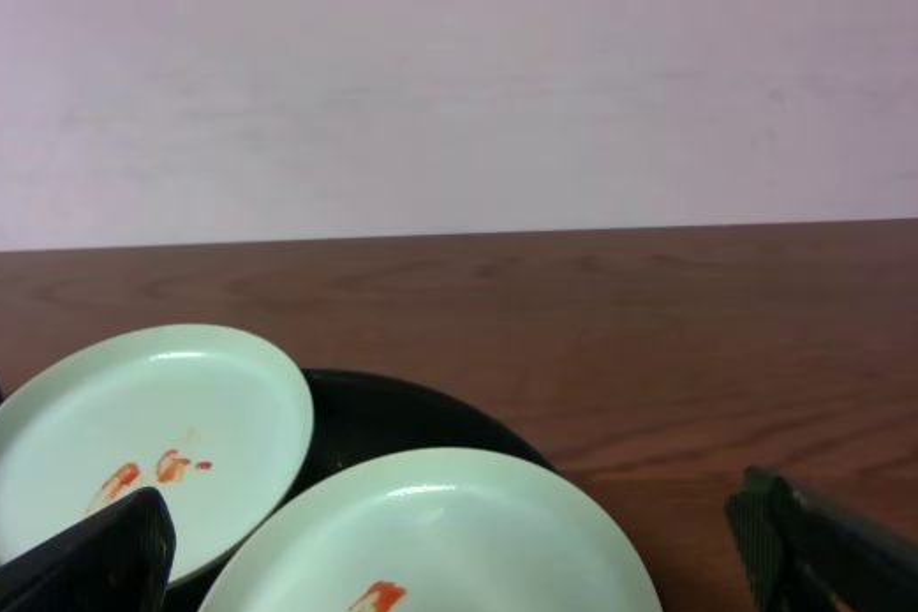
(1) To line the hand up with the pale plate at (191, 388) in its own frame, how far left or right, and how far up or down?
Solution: 15.5 centimetres left and 11.9 centimetres down
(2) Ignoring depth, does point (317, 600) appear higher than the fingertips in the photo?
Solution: no
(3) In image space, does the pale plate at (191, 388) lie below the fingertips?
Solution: no
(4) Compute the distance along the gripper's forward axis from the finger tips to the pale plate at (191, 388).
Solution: approximately 23.3 centimetres
